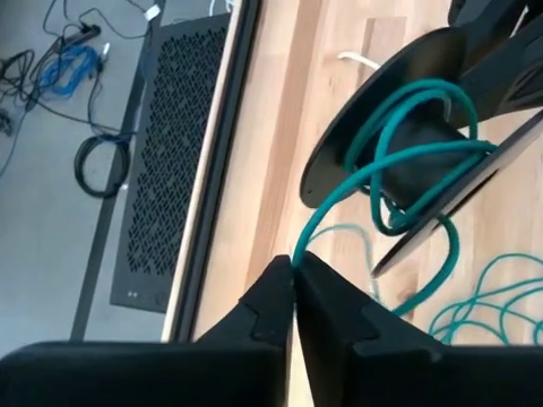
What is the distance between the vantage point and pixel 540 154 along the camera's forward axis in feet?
1.096

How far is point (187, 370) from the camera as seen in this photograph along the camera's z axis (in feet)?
0.111

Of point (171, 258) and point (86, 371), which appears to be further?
point (171, 258)

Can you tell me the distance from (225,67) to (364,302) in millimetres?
439

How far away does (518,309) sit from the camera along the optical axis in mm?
317

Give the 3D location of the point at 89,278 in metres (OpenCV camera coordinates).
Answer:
(-0.739, 0.306, 1.466)

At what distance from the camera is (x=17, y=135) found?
1.803 m

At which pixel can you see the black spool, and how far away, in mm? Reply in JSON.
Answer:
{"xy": [419, 171], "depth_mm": 128}

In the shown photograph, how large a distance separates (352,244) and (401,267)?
0.169 feet

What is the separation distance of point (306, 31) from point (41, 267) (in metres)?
1.613

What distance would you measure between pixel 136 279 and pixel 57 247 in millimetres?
1113

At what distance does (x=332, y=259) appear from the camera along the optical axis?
0.382 metres

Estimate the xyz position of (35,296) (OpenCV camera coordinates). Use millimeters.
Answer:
(-1023, 404, 1550)

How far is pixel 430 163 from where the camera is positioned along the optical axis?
0.415ft

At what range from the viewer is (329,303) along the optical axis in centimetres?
7.3

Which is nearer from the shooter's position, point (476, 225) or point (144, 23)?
point (476, 225)

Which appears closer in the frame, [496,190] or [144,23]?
[496,190]

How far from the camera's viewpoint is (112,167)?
1.531 m
